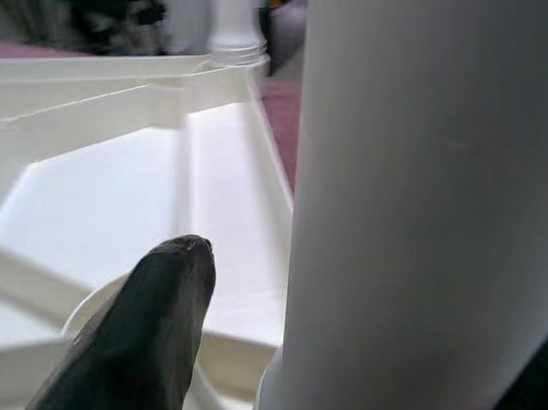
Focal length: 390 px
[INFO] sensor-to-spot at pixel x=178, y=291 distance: 2.9 inches
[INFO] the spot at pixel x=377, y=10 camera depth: 1.6 inches
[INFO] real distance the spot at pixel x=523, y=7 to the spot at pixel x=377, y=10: 0.5 inches
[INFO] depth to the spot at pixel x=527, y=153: 1.6 inches
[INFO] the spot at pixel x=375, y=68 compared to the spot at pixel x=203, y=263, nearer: The spot at pixel x=375, y=68
